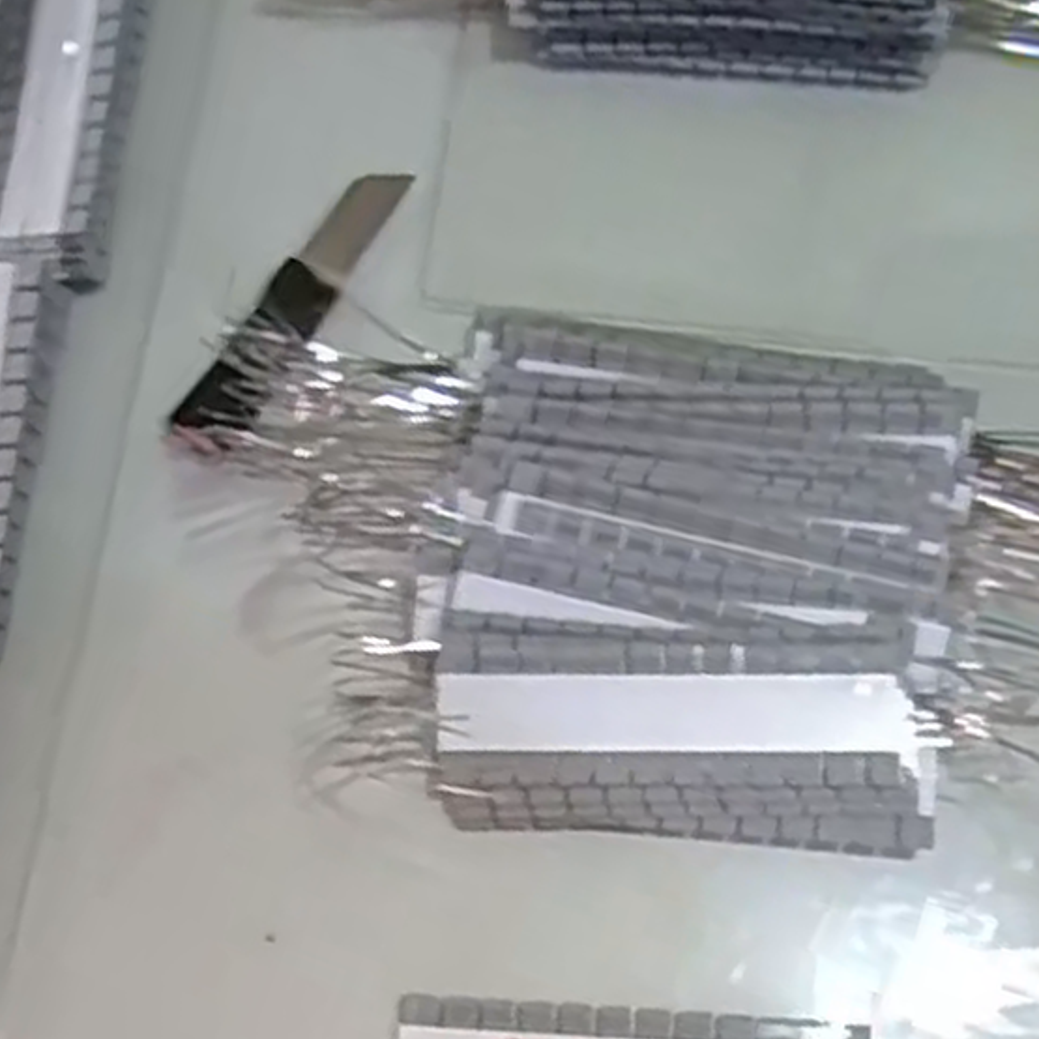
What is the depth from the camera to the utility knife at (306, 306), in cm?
45.2
